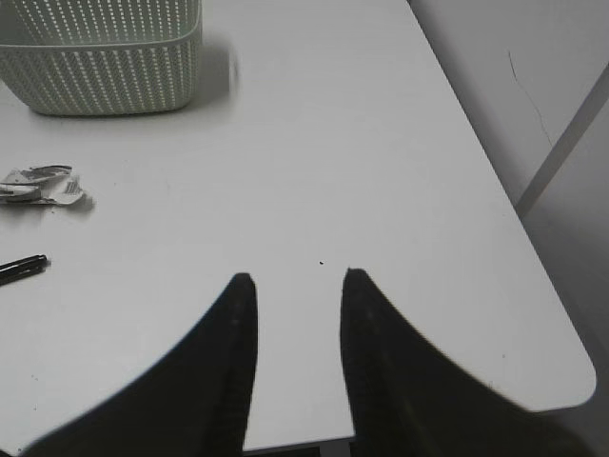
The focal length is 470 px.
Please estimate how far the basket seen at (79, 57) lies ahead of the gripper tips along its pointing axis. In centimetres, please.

34.6 cm

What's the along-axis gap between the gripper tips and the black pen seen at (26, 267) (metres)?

0.224 m

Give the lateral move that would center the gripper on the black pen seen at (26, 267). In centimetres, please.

21.3 cm left

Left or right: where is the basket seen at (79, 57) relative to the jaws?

left

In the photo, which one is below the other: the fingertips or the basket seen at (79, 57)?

the fingertips

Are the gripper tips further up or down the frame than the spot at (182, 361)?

up

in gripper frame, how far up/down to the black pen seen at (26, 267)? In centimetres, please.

12.0 cm down

